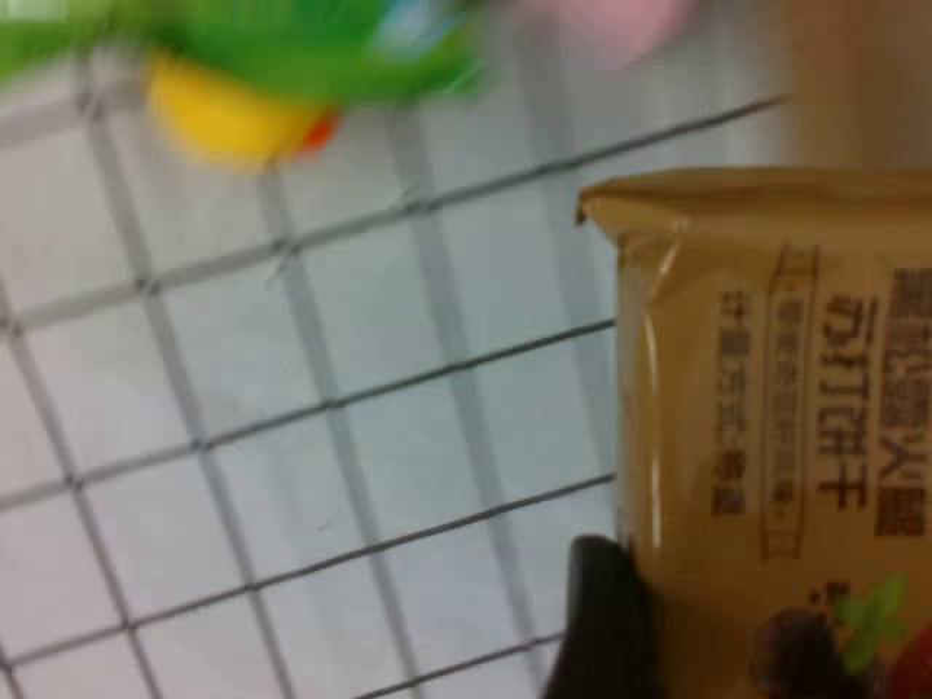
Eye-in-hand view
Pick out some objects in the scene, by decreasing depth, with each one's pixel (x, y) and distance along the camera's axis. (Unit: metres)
- black wire grid: [91, 109], 0.245 m
- yellow rubber duck: [217, 118], 0.229 m

